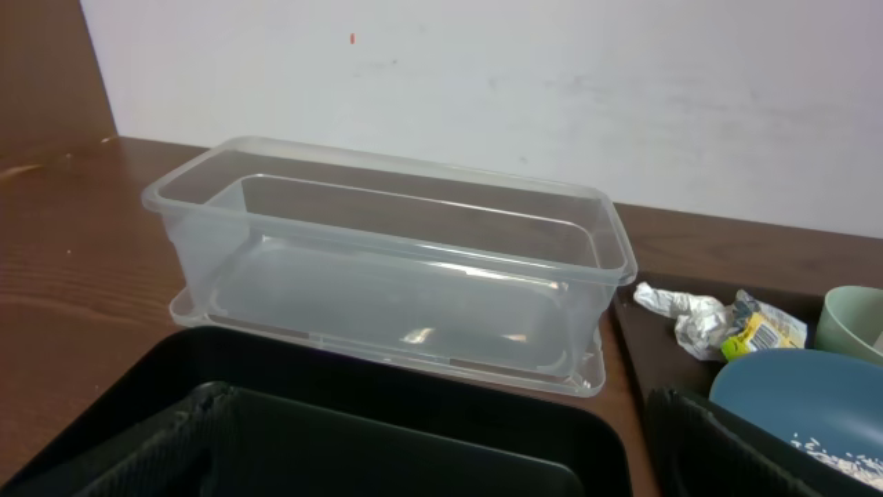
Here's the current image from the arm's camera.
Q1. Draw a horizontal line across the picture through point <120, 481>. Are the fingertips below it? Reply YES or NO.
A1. NO

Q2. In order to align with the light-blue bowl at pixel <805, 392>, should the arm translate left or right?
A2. Right

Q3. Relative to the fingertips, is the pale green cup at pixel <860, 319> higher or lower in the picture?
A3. Higher

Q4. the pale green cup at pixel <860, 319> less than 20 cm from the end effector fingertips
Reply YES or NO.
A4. NO

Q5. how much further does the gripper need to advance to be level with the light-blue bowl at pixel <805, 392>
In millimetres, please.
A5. 156 mm

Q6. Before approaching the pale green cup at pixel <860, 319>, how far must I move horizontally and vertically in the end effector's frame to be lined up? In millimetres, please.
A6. Right: 345 mm / down: 142 mm

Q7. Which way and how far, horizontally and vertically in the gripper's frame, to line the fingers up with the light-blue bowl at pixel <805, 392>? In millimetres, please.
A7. Right: 243 mm / down: 146 mm

